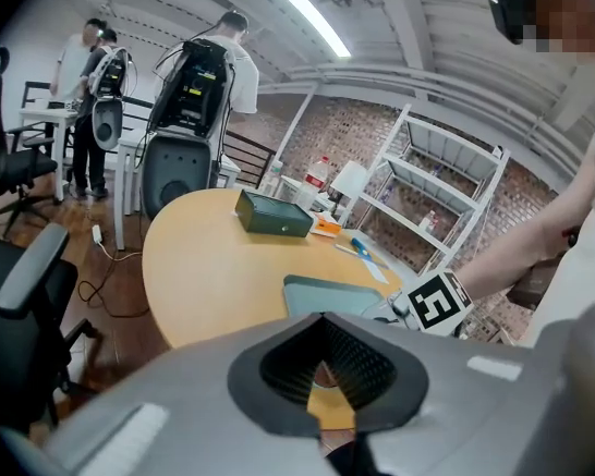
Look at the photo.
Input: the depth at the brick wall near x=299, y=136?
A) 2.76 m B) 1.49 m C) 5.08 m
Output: A
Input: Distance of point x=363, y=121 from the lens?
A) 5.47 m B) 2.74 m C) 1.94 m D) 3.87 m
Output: C
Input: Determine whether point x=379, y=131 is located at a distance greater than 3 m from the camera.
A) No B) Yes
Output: A
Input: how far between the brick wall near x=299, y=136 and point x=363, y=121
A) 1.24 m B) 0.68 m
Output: A
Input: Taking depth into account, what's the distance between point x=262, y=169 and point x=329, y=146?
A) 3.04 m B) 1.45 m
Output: B
